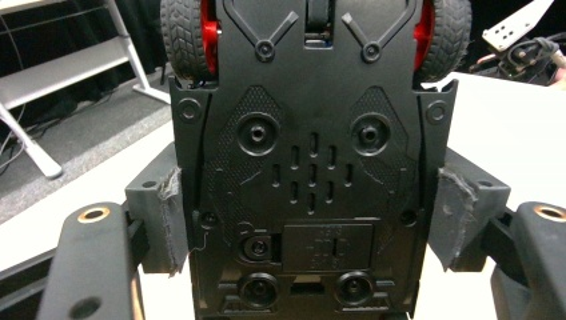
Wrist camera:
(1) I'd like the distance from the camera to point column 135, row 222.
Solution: 2.9 inches.
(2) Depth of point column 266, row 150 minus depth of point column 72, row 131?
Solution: -68.6 inches.
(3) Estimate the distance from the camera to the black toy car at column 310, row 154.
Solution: 3.2 inches.
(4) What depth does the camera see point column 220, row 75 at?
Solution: 3.0 inches.
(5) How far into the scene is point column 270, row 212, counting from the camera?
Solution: 3.3 inches.
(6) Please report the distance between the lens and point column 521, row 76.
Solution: 15.0 inches.
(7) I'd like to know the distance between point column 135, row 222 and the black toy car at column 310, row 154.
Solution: 1.9 inches.
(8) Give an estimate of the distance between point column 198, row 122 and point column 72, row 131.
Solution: 86.2 inches.
